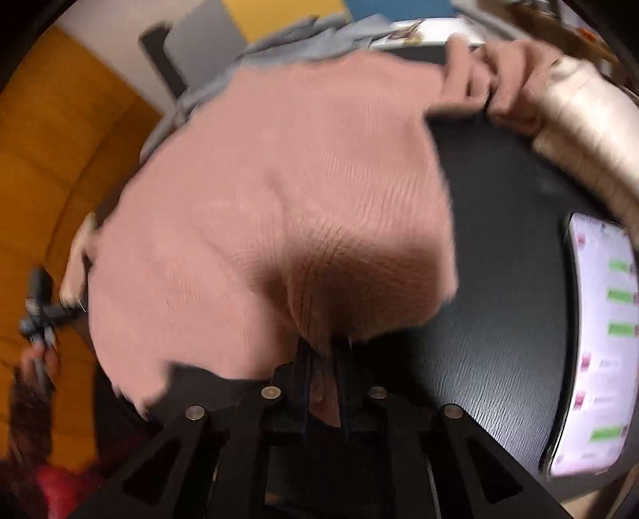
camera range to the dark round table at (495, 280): 10.9 cm.
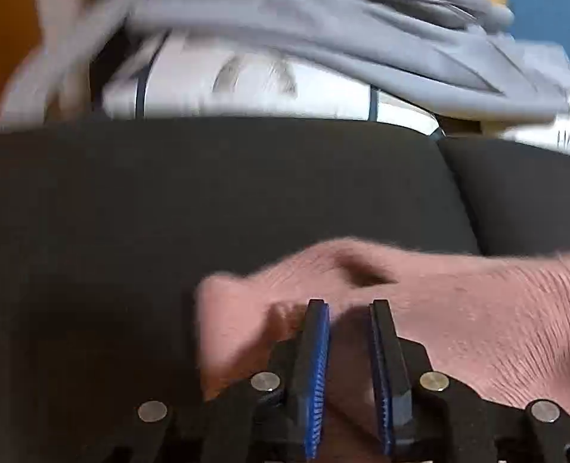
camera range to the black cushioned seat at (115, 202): 21.1 cm.
